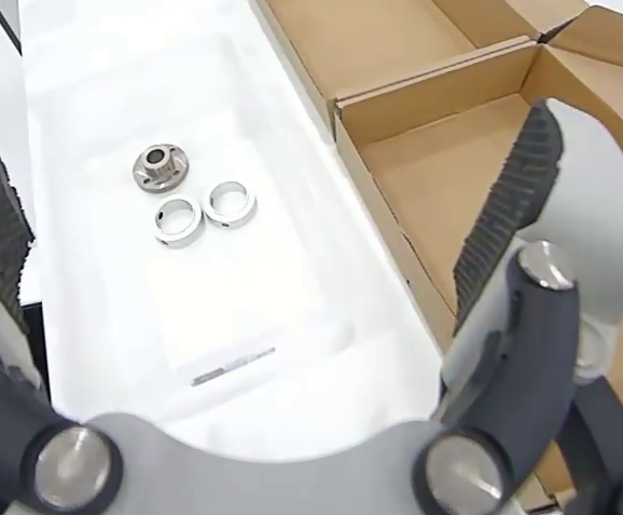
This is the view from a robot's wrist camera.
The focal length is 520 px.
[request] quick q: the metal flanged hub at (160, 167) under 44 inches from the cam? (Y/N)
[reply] Y.
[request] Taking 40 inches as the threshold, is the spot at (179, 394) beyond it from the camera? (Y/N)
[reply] N.
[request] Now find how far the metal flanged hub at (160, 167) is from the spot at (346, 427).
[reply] Approximately 10.9 inches.
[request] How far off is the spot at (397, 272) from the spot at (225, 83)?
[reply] Approximately 11.3 inches.
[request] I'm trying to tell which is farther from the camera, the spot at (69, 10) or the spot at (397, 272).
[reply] The spot at (69, 10).
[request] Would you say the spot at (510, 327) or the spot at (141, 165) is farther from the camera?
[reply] The spot at (141, 165).
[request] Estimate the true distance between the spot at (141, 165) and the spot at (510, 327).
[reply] Approximately 19.0 inches.
